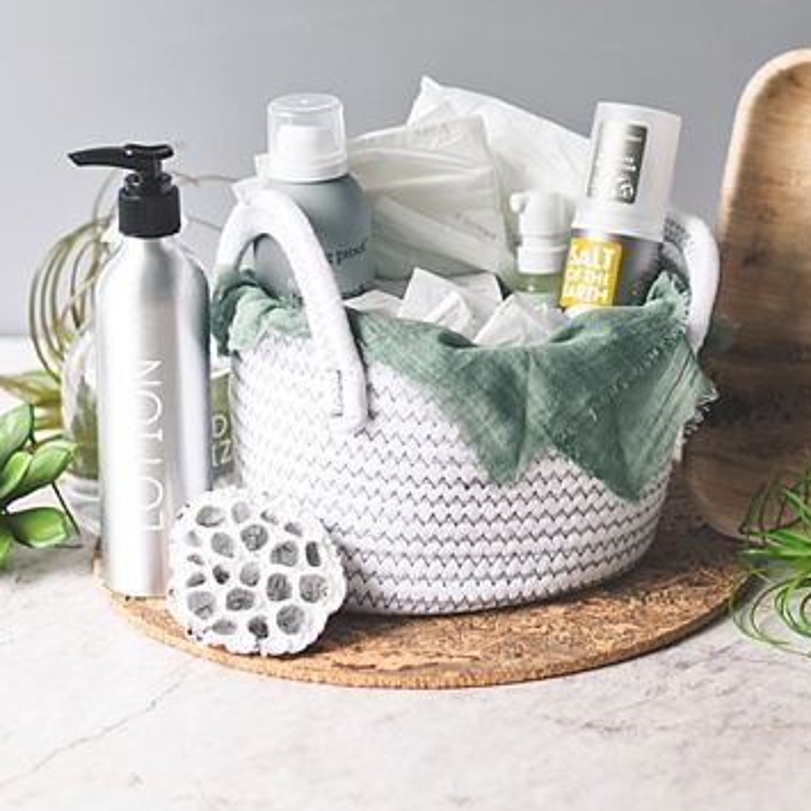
<question>Calculate the distance from the white woven basket at (x=419, y=453) to the cork round mat at (x=515, y=629).</question>
<answer>They're about 0.10 m apart.</answer>
<question>Checking: how far is the white woven basket at (x=419, y=453) from my camera right now?</question>
<answer>I'd estimate 1.20 m.</answer>
<question>So how far away from us is the silver lotion pump bottle at (x=149, y=373) in this picture?</question>
<answer>I'd estimate 1.23 m.</answer>
<question>Say the depth of the cork round mat at (x=515, y=629).</question>
<answer>About 1.23 m from the camera.</answer>
<question>If I'm looking through this camera, how far away is the green muslin cloth at (x=524, y=387)?</question>
<answer>Estimated at 1.20 m.</answer>
<question>How much further from the camera does the spot at (x=225, y=14) appear to be than the spot at (x=741, y=656)?</question>
<answer>Roughly 0.34 m.</answer>
<question>how far away is the spot at (x=709, y=716) from the camera in this shot</question>
<answer>I'd say 1.17 m.</answer>
